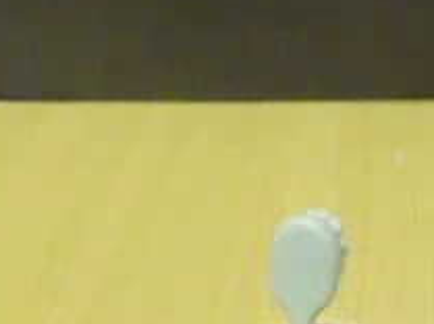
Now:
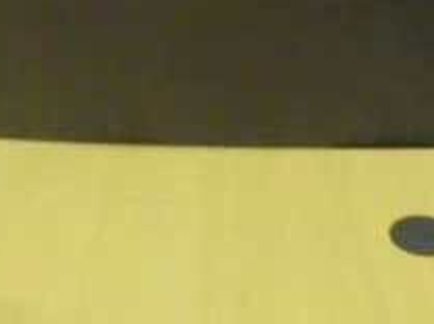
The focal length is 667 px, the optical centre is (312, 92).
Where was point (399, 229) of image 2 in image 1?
out of view
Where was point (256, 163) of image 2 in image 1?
out of view
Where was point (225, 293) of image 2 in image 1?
out of view
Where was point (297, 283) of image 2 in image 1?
out of view
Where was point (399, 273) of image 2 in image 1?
out of view
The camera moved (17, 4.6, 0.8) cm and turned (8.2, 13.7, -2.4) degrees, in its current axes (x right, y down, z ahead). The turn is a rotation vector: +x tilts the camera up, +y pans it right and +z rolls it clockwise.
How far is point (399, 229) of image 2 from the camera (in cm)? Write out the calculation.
Same point in image 1: out of view, so can't triangulate
Estimated depth ≈ 52.7 cm
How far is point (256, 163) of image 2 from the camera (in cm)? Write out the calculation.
Same point in image 1: out of view, so can't triangulate
Estimated depth ≈ 61.1 cm
